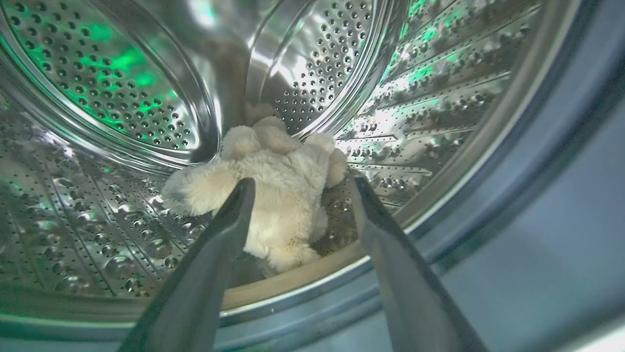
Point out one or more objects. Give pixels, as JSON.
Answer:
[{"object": "cream-beige fluffy plush laundry", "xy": [282, 166]}, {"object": "perforated steel drum", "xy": [122, 88]}]

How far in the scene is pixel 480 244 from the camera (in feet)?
0.424

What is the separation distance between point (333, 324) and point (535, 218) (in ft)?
0.416

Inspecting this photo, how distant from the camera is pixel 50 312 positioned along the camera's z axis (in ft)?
0.372

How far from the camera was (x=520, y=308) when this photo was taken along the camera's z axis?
0.106 m

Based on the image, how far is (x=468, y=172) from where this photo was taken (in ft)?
0.470

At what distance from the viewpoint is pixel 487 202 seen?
5.12 inches

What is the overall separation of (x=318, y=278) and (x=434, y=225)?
87 mm

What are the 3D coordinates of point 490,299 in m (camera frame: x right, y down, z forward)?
(0.092, 0.066, 0.117)

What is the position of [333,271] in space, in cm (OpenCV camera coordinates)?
(1.7, 7.3, 17.1)

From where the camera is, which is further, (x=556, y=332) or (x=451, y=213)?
(x=451, y=213)

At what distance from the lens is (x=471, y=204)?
13.7cm

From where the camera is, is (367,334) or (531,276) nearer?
(531,276)

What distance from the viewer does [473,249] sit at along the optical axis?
131 millimetres

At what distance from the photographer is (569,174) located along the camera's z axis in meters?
0.100

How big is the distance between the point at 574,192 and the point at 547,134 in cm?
3.1

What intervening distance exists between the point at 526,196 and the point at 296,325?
5.99 inches
